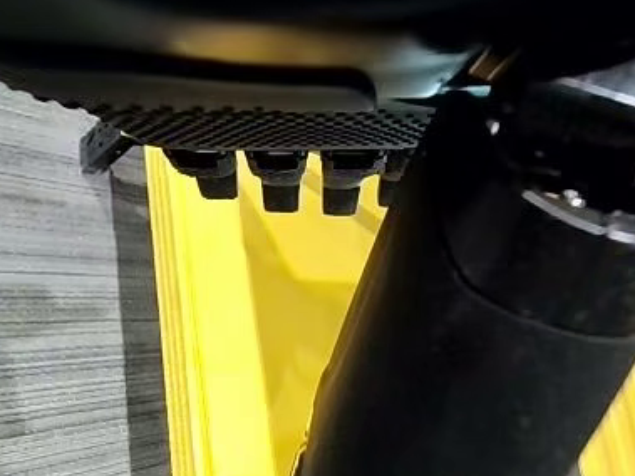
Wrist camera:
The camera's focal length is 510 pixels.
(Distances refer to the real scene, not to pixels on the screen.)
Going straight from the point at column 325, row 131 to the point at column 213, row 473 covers 45.3 centimetres.
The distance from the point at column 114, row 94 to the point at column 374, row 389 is 5.4 centimetres.
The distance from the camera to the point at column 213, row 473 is 46.0 centimetres.
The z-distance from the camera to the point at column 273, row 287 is 57.2 centimetres.
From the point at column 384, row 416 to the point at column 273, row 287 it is 50.3 centimetres.
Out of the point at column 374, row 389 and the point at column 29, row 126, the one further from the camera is the point at column 29, row 126.
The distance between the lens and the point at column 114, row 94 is 6.5 centimetres.
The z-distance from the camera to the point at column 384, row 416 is 7.4 centimetres.
